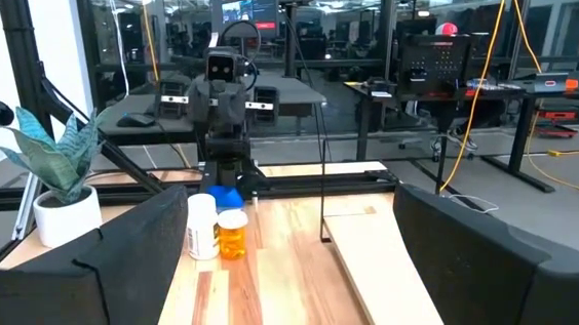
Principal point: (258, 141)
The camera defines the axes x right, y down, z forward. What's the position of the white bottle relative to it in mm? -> (-95, 116, 503)
